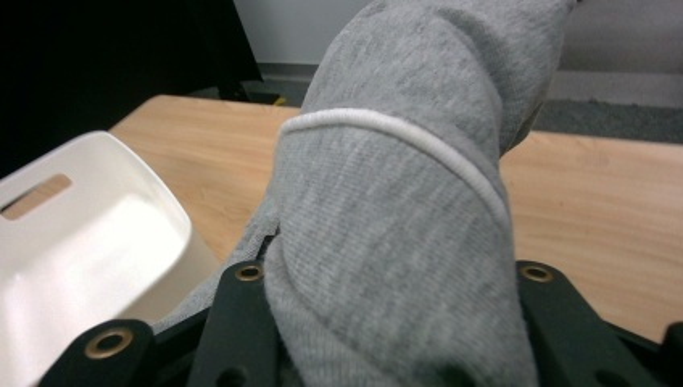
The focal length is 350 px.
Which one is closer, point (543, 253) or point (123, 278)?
point (543, 253)

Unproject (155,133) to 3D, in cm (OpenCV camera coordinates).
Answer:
(-29.3, -9.7, 55.2)

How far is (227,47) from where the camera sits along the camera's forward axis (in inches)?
60.59

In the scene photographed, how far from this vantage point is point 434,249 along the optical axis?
64 mm

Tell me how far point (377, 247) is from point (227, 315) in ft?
0.111

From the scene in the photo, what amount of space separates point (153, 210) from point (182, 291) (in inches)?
8.77

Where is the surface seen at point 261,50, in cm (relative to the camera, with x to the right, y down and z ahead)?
(-41.0, -75.2, 182.9)

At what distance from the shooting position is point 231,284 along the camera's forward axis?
8.1 centimetres

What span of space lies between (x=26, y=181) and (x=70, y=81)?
3.766 feet

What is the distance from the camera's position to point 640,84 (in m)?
1.210

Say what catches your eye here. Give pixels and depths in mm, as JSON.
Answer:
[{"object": "grey cloth", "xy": [403, 210], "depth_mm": 66}]

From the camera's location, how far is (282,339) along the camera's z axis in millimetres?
67

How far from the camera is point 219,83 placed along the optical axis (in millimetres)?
1605

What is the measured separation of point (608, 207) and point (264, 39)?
1.782m

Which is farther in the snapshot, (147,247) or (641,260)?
(147,247)

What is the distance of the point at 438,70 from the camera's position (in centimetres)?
8.2

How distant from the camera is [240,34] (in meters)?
1.471

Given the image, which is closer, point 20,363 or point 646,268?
point 646,268
